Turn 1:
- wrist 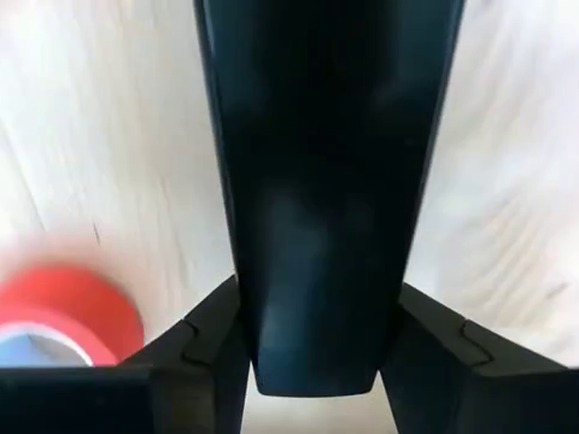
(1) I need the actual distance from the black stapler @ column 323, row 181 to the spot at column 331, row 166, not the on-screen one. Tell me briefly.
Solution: Roughly 0.3 centimetres in a straight line.
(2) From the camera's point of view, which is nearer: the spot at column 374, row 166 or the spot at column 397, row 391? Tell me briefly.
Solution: I'd say the spot at column 374, row 166.
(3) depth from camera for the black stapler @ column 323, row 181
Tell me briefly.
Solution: 6.2 centimetres, roughly.
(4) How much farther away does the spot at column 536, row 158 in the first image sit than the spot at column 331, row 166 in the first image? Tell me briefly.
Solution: Just about 7.5 centimetres.
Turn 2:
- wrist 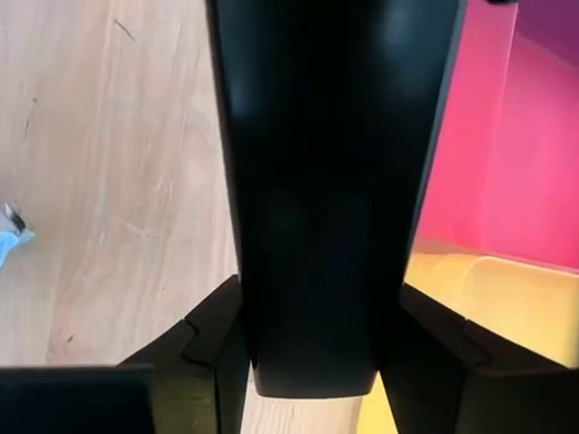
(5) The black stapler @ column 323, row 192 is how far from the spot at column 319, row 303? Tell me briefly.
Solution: Somewhere around 2.5 centimetres.
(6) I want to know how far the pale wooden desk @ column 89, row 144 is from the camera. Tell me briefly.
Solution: It's about 18.3 centimetres away.
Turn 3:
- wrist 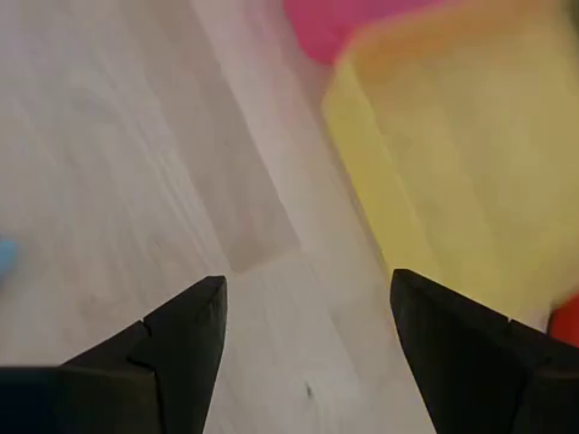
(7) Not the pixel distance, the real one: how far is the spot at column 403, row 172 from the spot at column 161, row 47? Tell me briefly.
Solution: I'd say 18.7 centimetres.
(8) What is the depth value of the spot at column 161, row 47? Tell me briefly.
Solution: I'd say 24.5 centimetres.
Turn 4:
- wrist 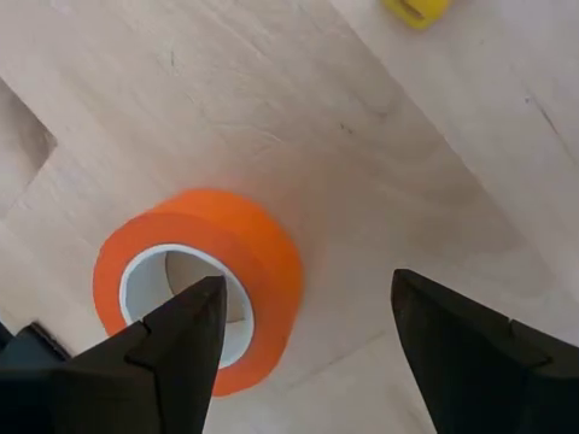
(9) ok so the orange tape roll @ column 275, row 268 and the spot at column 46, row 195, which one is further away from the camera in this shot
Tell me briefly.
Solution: the spot at column 46, row 195
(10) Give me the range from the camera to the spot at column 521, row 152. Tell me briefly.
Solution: About 10.2 centimetres from the camera.
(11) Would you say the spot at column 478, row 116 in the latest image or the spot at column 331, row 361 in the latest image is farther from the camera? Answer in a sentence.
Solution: The farther one is the spot at column 331, row 361 in the latest image.
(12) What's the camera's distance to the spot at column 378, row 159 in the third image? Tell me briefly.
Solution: Roughly 21.5 centimetres.
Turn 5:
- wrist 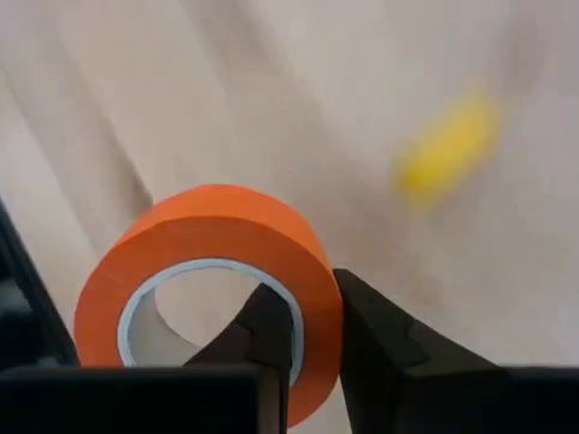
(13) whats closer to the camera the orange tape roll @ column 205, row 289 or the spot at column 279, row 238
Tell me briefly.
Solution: The spot at column 279, row 238 is the nearer one.
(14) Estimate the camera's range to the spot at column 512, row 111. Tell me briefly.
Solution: Depth: 14.6 centimetres.
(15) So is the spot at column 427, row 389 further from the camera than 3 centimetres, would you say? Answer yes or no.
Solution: Yes.
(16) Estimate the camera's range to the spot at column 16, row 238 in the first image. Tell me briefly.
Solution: Around 13.7 centimetres.
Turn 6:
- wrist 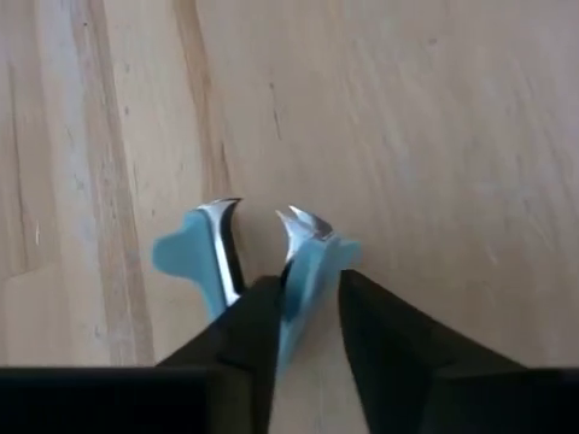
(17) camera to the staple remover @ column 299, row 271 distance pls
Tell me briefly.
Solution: It's roughly 10.2 centimetres from the lens.
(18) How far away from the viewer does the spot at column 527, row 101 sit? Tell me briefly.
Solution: Estimated at 10.5 centimetres.
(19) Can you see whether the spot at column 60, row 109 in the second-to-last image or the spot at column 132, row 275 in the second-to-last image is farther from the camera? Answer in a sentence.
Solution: That's the spot at column 60, row 109 in the second-to-last image.
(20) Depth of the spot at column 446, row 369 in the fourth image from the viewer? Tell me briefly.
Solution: Depth: 7.9 centimetres.
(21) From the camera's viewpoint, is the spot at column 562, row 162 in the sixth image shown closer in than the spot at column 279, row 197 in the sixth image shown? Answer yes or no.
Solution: Yes.
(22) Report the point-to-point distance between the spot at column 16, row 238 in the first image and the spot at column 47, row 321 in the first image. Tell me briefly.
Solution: They're about 3.5 centimetres apart.
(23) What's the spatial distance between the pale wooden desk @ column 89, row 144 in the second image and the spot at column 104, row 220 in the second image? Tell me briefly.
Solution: Around 3.7 centimetres, point to point.
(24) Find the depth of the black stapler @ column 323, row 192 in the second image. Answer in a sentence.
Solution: The black stapler @ column 323, row 192 in the second image sits about 6.4 centimetres away.
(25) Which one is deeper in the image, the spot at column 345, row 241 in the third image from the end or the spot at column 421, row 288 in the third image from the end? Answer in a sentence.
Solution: My answer is the spot at column 345, row 241 in the third image from the end.
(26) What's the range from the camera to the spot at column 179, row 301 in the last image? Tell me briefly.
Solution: Somewhere near 14.4 centimetres.
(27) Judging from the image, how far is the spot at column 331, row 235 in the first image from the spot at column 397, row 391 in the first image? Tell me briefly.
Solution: 4.0 centimetres
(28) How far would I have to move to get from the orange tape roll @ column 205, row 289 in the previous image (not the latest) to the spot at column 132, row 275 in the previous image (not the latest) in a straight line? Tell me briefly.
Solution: Around 10.7 centimetres.
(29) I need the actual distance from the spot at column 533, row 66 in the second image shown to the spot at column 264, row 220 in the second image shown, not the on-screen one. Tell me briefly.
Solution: Just about 35.4 centimetres.
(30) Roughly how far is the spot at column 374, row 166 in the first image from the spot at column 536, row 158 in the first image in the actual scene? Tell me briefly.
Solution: roughly 10.4 centimetres
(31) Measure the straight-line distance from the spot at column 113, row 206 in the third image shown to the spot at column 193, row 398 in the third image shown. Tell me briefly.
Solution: The distance is about 18.5 centimetres.
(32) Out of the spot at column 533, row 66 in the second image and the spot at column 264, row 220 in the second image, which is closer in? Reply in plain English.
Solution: Going with the spot at column 264, row 220 in the second image.
